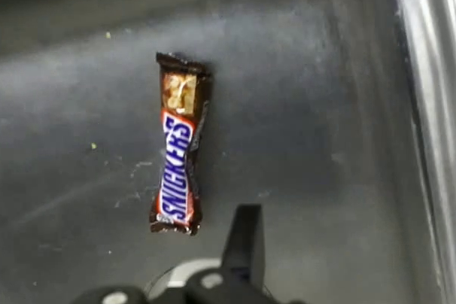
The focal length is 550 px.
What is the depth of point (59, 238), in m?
0.425
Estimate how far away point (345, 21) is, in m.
0.362
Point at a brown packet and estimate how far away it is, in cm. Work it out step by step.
Position in the image: (183, 74)
Endpoints: (177, 231), (184, 60)
Span in pixels = sqrt((184 - 177)^2 + (231 - 60)^2) = 171 px
Real span ≈ 12.2 cm
Distance = focal length * real span / span in pixels = 550 * 12.2 / 171 = 39.2 cm
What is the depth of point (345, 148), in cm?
39.9
